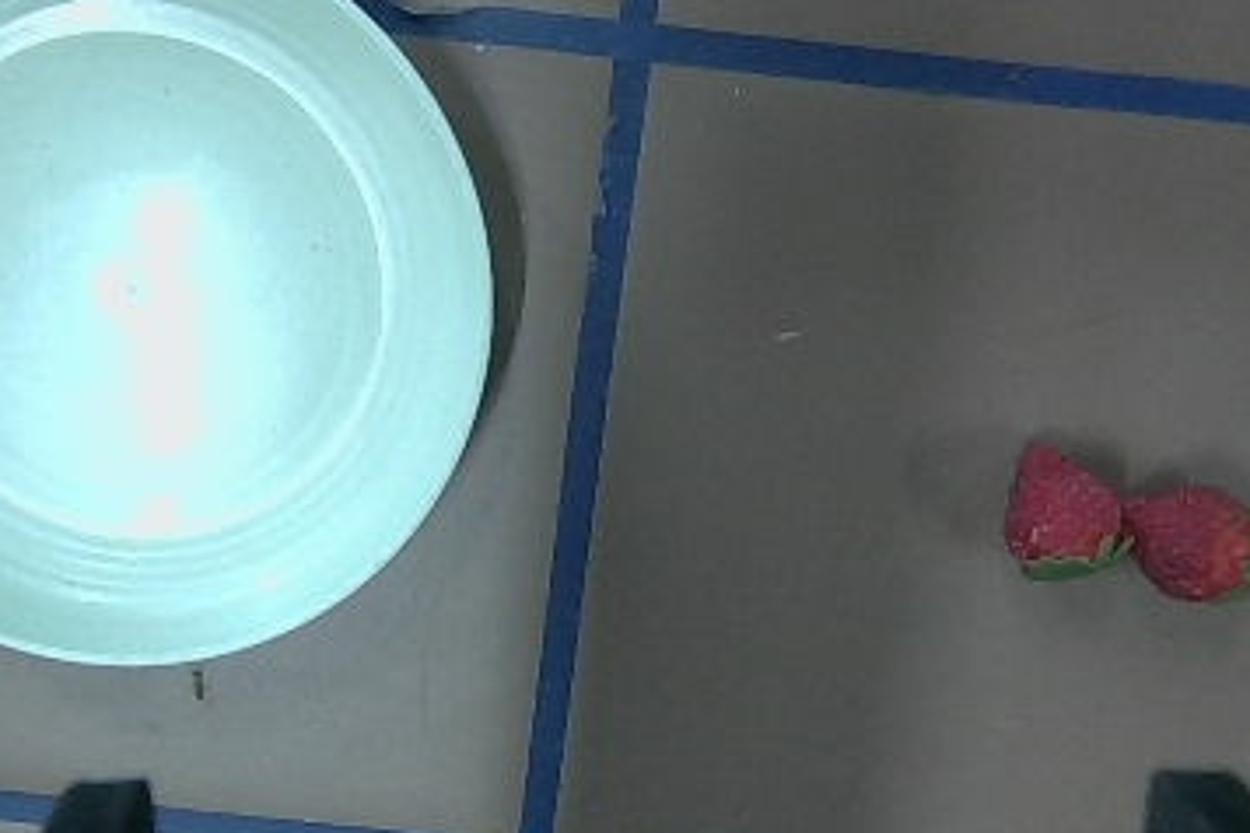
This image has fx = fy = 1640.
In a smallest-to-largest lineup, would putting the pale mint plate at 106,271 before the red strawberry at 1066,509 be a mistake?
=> yes
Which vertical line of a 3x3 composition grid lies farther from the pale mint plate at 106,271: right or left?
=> right
